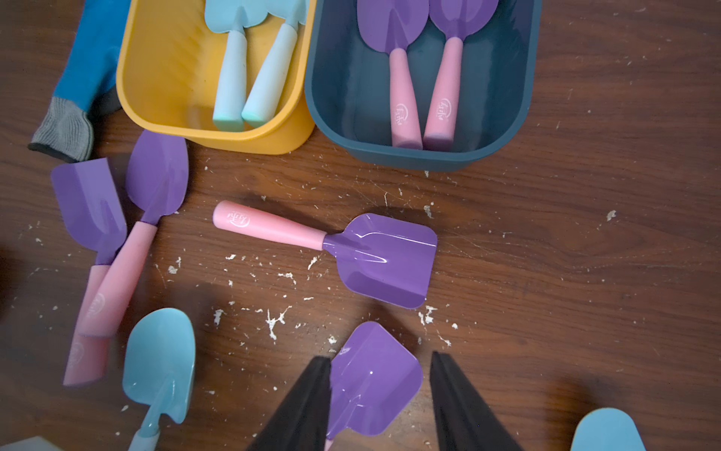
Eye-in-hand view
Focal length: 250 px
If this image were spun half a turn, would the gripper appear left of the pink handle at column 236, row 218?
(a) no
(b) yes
b
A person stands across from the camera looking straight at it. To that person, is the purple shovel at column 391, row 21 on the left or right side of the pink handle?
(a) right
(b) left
b
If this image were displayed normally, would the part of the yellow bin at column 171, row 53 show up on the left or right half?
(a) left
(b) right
a
